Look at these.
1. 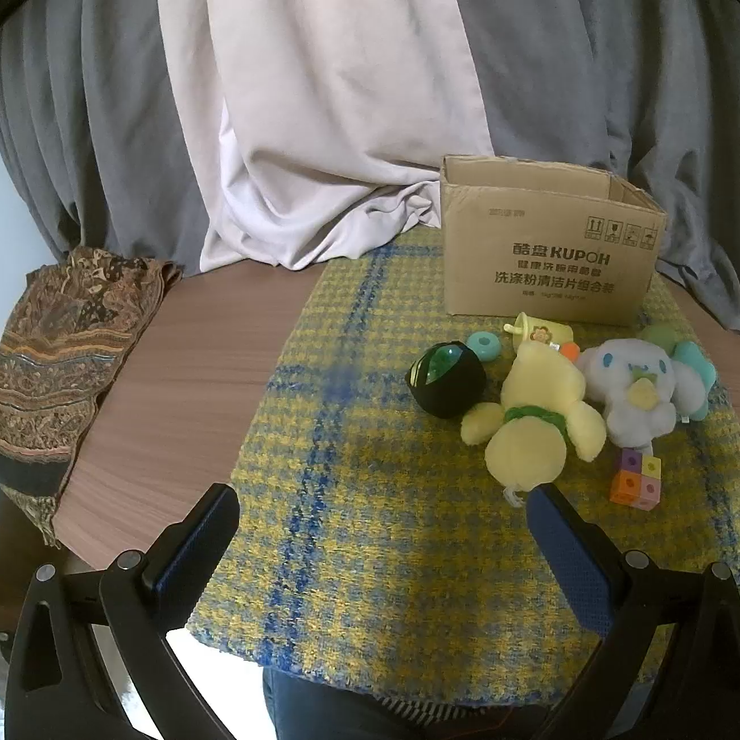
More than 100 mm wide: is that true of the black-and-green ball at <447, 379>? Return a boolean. false
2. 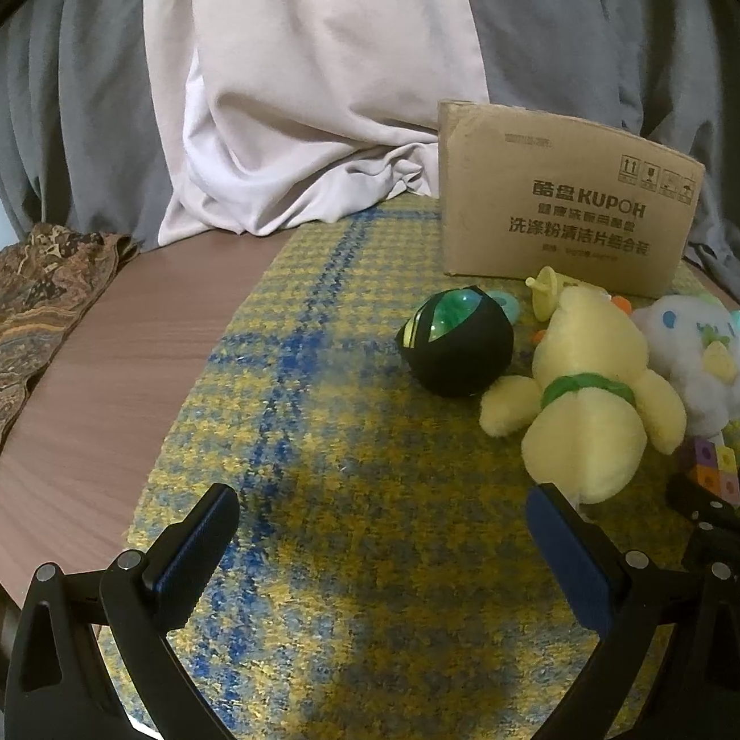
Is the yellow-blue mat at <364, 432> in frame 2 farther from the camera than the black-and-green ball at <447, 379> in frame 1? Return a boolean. false
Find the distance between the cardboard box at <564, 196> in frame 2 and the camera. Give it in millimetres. 216
